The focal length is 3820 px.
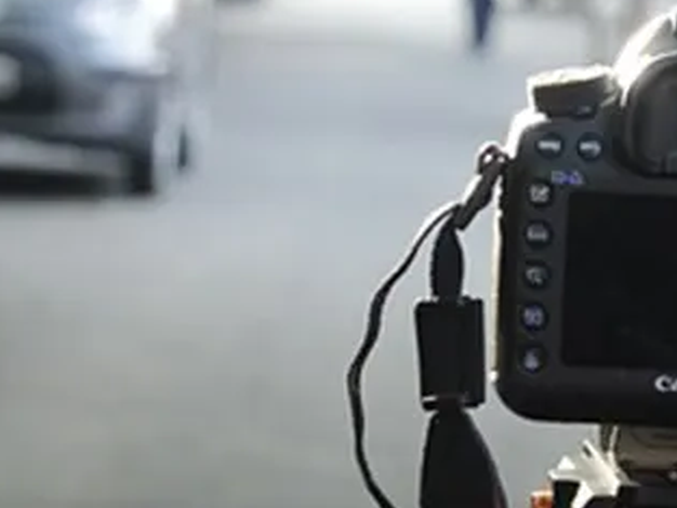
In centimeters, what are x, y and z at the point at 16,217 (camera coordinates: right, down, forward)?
(-138, -16, 1653)

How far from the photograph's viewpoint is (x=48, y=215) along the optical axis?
16709mm

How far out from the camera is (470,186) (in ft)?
6.64

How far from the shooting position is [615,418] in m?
2.00

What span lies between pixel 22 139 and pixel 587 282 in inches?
597

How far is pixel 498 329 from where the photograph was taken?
202cm

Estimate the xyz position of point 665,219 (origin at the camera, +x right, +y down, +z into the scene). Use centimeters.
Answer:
(17, -2, 201)

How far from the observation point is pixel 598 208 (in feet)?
6.56

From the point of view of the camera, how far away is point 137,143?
17131 millimetres

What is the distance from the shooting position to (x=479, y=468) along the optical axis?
1991 millimetres

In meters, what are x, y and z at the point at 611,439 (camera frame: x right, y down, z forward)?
(0.15, 0.10, 2.09)

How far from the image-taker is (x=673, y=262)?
2.01 m

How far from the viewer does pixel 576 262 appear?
200 centimetres
